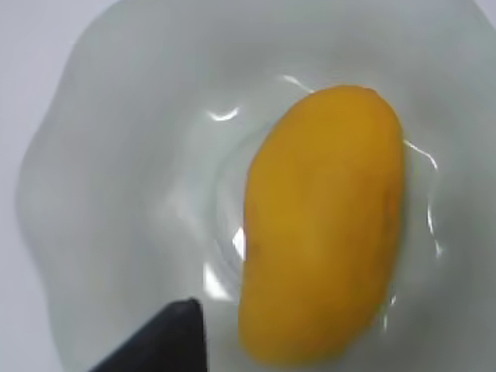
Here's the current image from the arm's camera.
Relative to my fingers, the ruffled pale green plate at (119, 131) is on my left.
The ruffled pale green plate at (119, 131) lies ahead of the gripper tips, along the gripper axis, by 6.2 inches.
